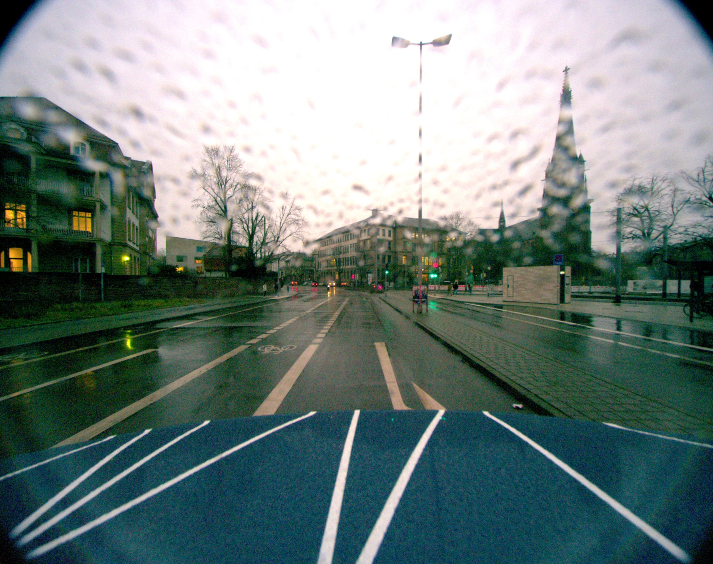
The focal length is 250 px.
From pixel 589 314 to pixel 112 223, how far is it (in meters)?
45.5

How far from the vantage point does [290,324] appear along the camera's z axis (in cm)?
1070

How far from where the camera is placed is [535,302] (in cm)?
1865

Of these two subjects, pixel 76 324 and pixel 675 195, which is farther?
pixel 675 195

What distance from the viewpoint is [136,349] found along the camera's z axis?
22.7 feet

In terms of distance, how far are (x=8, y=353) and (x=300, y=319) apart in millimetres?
8324

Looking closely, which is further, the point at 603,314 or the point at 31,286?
the point at 31,286

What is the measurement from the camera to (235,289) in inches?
1191

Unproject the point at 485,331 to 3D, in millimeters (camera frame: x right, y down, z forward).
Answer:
(4280, 1549, 8368)

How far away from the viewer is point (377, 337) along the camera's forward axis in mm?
7719

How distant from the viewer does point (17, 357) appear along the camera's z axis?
649cm

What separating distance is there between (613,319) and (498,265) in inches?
2547

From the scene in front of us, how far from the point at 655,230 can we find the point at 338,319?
2601 inches

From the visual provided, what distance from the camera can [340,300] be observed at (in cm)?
2382

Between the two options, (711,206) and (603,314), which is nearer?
(603,314)

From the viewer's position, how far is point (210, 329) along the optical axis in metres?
9.79

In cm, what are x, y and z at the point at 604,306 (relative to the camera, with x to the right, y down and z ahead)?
(1697, 150, 1725)

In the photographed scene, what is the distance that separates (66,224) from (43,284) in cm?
1464

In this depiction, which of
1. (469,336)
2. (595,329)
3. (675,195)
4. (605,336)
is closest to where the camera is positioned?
(469,336)

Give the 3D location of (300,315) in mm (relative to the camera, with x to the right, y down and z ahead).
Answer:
(-3125, 1650, 13677)

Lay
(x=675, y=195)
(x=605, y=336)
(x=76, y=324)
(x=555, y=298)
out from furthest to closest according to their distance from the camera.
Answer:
1. (x=675, y=195)
2. (x=555, y=298)
3. (x=76, y=324)
4. (x=605, y=336)

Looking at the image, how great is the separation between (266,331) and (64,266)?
3491 centimetres

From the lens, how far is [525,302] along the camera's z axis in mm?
19166
